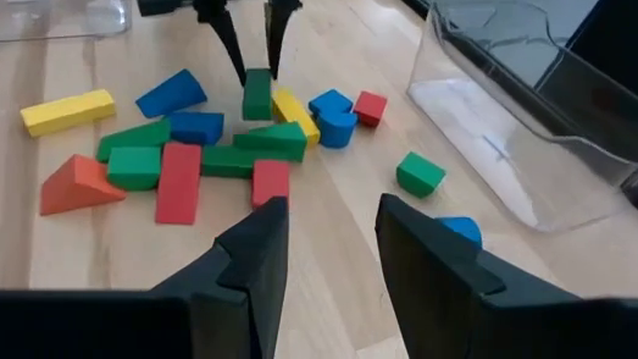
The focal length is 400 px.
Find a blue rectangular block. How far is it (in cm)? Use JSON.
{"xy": [177, 94], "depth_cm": 39.3}
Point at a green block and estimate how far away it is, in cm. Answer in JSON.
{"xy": [149, 134], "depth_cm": 33.7}
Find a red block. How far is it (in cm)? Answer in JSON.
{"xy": [179, 177], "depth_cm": 31.4}
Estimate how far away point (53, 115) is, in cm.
34.1
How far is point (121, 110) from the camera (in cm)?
38.1
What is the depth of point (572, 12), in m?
3.07
